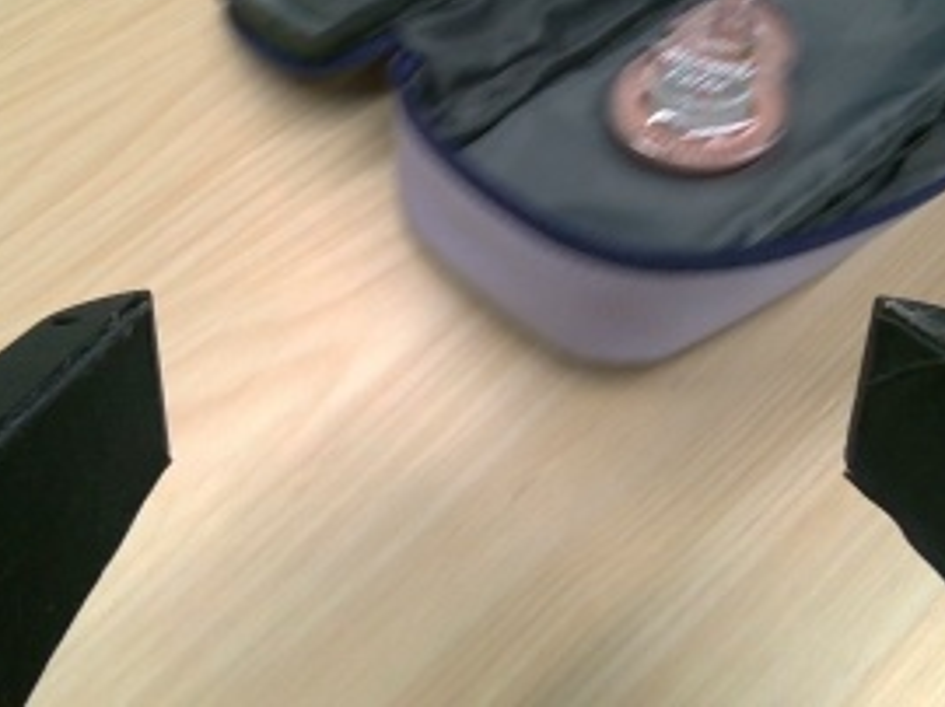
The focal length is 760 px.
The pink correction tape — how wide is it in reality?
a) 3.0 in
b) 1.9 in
b)

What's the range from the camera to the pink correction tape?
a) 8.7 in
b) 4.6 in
a)

